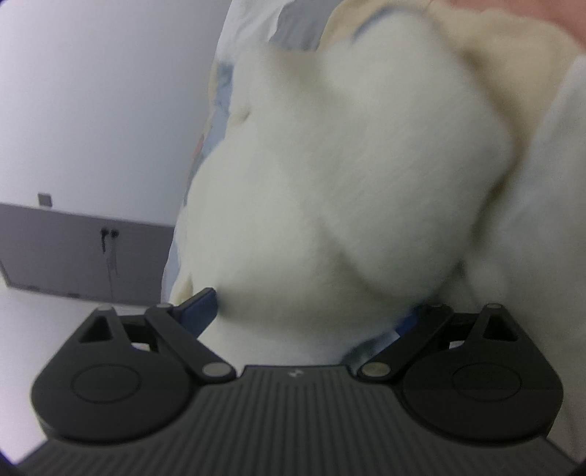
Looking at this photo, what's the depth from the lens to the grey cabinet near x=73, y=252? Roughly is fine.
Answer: 145 cm
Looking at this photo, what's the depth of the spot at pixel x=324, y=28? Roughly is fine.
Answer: 23 cm
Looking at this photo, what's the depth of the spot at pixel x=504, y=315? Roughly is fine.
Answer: 7 cm
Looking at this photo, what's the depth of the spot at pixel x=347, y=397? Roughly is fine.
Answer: 5 cm
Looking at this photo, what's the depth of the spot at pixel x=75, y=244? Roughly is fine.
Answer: 142 cm
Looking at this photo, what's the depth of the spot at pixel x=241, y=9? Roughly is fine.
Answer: 36 cm
